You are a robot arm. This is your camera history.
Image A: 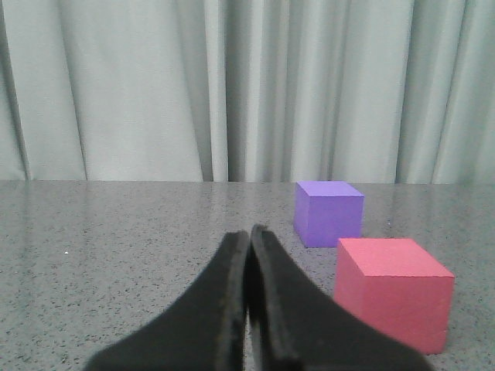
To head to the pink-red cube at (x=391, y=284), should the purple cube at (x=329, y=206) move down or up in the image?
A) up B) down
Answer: B)
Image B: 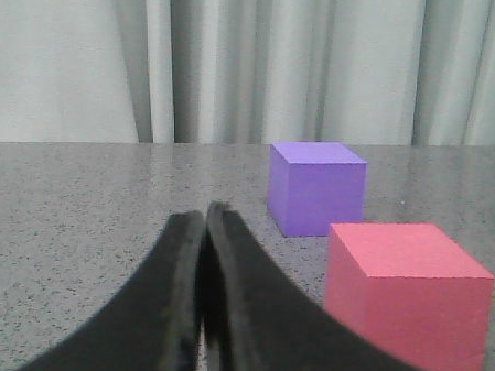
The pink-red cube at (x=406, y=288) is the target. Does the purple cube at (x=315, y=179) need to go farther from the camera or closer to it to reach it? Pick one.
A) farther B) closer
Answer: B)
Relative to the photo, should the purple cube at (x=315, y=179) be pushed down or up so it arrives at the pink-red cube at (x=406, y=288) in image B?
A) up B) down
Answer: B)
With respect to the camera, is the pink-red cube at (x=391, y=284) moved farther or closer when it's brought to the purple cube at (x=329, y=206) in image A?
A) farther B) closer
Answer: A)
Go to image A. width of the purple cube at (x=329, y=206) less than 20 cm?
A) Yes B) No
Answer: A)
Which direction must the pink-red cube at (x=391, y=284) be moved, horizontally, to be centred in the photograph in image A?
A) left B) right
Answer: A)
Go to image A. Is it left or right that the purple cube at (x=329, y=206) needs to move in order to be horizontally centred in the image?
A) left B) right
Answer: A)
